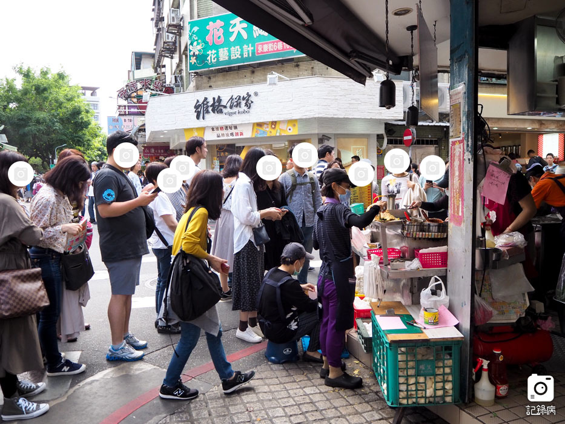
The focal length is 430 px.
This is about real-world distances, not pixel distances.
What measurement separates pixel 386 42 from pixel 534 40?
5.14 ft

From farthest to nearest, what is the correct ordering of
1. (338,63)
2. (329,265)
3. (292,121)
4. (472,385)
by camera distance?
(292,121) > (338,63) > (329,265) > (472,385)

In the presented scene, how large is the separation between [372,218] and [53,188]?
9.50 ft

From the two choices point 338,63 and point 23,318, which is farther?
point 338,63

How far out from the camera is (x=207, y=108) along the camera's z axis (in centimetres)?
1830

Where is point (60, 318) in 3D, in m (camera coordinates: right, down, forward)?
(-2.15, 1.04, 4.21)

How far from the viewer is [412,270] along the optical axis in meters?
3.45

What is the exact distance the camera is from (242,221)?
463cm

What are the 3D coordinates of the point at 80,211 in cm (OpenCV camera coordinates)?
(-202, -1, 434)

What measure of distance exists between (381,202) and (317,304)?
3.87 feet

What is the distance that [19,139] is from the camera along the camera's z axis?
33.3m

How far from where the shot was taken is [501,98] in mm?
17531

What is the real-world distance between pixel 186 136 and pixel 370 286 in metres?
16.7

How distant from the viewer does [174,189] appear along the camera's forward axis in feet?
12.0

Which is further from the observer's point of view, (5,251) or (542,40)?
(542,40)

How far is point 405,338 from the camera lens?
9.93 feet

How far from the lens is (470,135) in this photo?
2982 mm

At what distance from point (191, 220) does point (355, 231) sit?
75.2 inches

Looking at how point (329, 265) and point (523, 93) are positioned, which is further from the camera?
point (523, 93)

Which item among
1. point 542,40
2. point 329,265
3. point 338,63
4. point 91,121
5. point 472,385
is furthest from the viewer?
point 91,121

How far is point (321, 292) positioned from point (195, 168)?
2070mm

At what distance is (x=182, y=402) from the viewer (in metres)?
3.56

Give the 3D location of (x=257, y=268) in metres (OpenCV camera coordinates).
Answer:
(-0.28, 0.63, 4.82)
